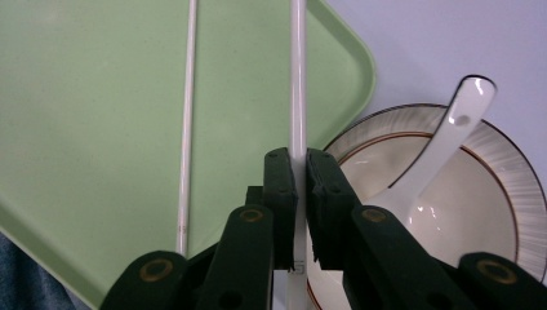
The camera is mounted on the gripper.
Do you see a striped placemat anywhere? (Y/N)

N.

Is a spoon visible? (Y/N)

Y.

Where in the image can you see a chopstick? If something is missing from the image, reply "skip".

297,78

